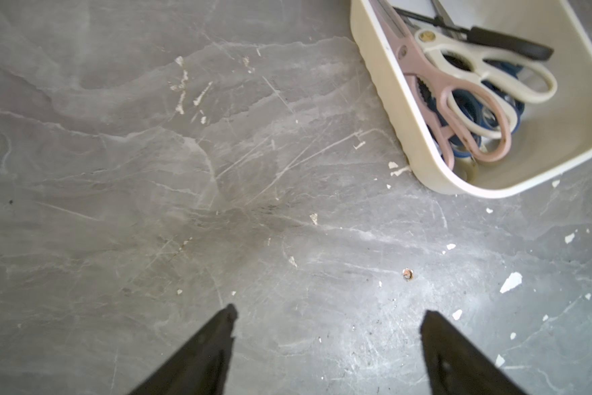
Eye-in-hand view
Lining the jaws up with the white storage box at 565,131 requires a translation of 209 millimeters right and 47 millimeters up.
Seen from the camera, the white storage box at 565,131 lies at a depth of 194 millimeters.
